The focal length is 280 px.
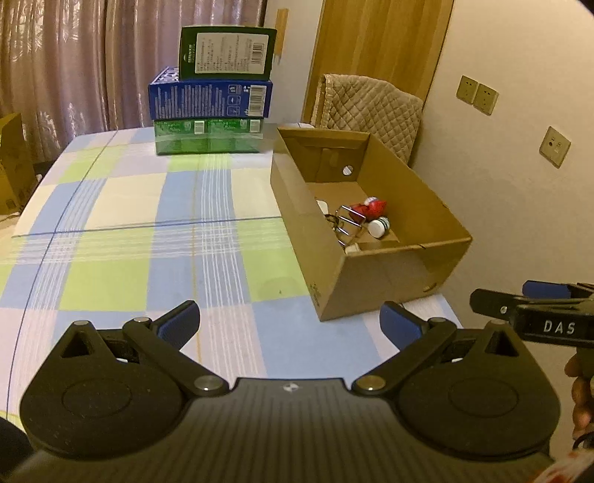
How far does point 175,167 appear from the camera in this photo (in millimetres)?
583

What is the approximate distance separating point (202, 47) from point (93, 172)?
38.3 centimetres

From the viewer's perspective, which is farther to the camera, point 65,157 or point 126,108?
point 126,108

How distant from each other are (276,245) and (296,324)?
14.8 cm

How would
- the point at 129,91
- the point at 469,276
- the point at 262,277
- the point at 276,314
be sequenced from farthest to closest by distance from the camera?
1. the point at 129,91
2. the point at 469,276
3. the point at 262,277
4. the point at 276,314

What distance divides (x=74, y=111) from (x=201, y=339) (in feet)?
5.62

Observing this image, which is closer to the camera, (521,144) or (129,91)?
(521,144)

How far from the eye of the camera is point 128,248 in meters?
0.40

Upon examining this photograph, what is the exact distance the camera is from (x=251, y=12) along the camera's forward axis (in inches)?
44.83

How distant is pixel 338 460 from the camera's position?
0.123ft

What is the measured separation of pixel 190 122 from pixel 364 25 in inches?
24.21

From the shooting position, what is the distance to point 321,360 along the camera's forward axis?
1.044 feet

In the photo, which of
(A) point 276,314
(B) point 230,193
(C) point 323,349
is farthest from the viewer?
(B) point 230,193

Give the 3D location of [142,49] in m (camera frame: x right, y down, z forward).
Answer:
(-0.796, -1.006, 1.081)

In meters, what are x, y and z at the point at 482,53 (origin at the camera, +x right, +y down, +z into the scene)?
(0.642, -0.613, 0.608)

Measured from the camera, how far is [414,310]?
1.273ft

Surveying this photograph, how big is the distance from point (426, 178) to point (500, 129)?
1.295 feet

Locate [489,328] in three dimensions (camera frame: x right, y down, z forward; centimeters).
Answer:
(7.0, 3.3, 7.5)

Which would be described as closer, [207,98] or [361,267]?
[361,267]

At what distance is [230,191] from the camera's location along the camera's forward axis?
0.55m

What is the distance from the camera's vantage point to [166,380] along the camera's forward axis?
0.06 metres

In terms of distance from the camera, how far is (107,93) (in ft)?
3.79

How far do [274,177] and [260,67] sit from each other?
0.25m
